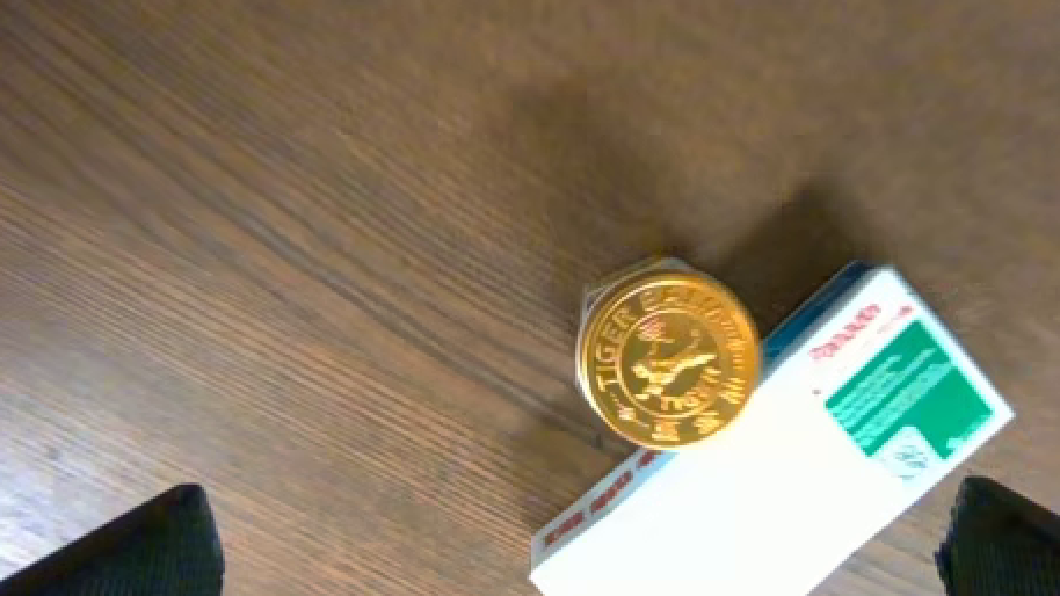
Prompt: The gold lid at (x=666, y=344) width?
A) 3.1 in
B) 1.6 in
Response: B

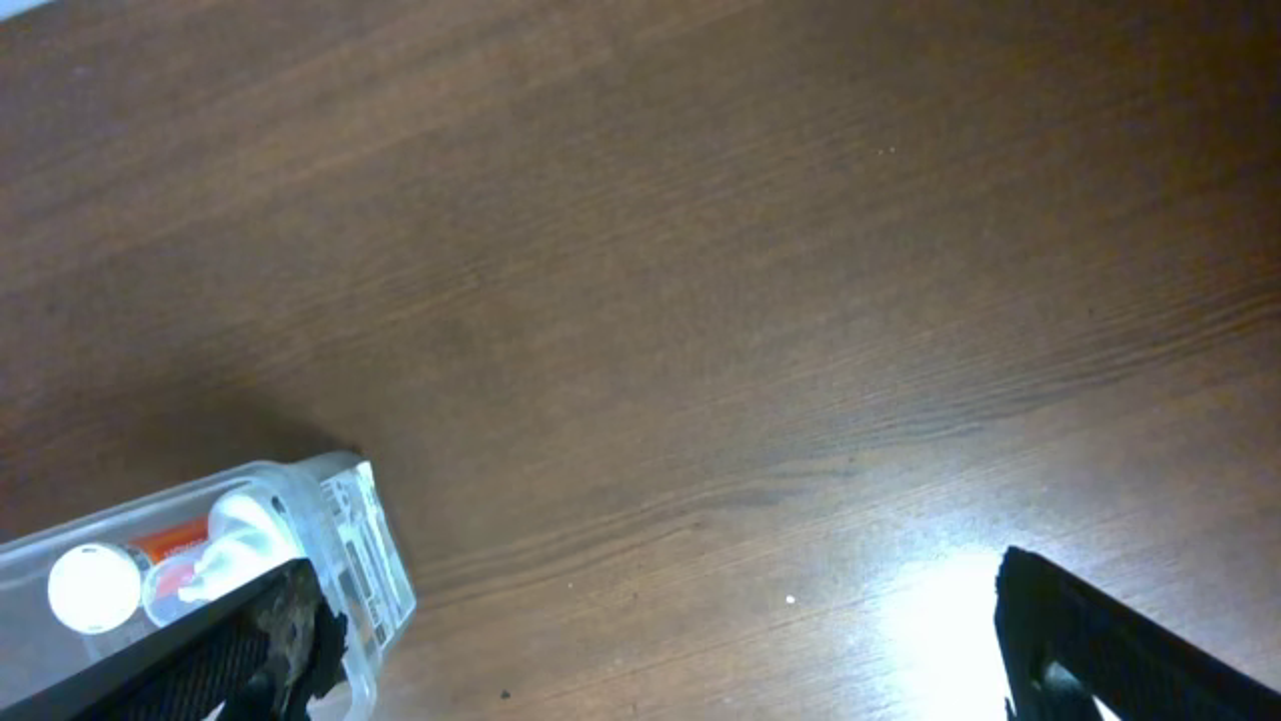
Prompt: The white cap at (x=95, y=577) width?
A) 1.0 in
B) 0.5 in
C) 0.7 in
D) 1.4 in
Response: D

